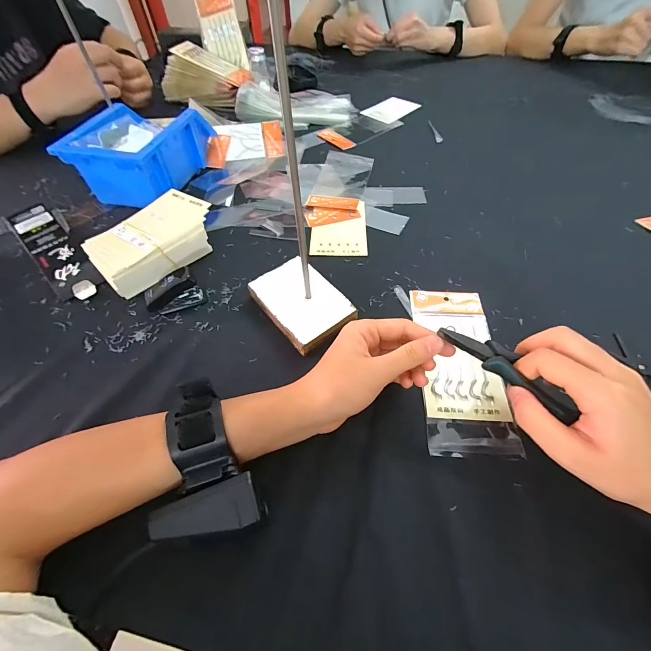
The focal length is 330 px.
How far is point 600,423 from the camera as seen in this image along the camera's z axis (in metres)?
0.187

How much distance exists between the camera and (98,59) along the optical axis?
1.742 ft

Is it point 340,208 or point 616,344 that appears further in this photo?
point 340,208

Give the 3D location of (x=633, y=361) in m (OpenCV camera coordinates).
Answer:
(0.283, 0.033, 0.292)

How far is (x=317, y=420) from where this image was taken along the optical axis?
22.8 centimetres

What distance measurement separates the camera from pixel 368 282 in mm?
366

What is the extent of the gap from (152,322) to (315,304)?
0.557ft

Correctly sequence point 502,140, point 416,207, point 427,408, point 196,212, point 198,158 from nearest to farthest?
point 427,408, point 196,212, point 416,207, point 198,158, point 502,140

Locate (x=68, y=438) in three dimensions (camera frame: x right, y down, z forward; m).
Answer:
(-0.162, 0.072, 0.207)

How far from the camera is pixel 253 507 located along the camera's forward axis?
0.640ft

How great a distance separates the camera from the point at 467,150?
55.5 cm

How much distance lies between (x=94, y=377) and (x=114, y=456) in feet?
0.429

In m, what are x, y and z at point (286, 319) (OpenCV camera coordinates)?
(-0.037, -0.005, 0.313)

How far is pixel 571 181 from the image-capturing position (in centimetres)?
49.8

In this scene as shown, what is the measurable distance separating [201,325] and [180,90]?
615 mm

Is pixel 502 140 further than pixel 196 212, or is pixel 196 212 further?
pixel 502 140

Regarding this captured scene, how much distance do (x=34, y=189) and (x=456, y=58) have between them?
0.937m

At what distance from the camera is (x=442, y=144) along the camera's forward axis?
1.844ft

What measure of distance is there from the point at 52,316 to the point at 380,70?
84.0 centimetres

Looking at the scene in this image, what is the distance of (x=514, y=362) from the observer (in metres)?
0.233

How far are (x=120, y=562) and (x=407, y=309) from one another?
0.305 meters

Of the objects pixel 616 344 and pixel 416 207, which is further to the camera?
pixel 416 207

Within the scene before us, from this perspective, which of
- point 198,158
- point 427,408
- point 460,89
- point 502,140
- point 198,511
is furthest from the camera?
point 460,89
